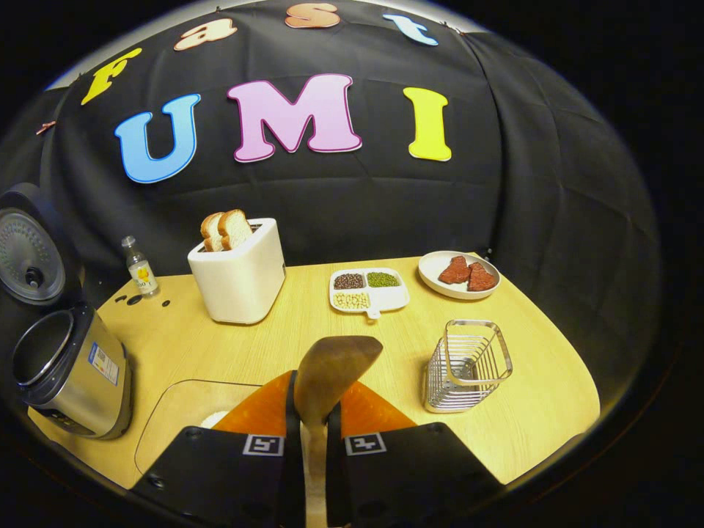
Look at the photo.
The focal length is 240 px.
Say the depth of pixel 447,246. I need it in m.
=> About 0.802 m
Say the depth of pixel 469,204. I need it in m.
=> About 0.741 m
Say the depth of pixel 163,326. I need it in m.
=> About 0.354 m
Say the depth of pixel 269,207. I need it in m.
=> About 0.600 m
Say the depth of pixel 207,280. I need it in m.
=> About 0.334 m
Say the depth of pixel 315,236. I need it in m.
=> About 0.672 m
